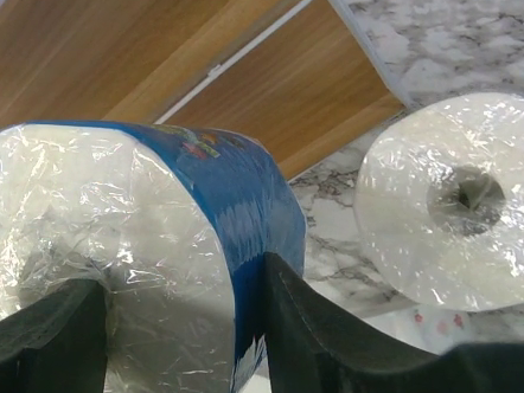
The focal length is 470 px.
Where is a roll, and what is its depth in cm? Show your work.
Position in the image: (471, 197)
Opposite edges: (470, 95), (470, 310)
Size in pixels = 310 − 95 = 215 px
Physical size ≈ 10.6 cm
Depth = focal length × physical size / size in pixels = 470 × 10.6 / 215 = 23.2 cm
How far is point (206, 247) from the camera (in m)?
0.11
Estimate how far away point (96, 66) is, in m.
0.33
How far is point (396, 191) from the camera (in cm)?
24.5
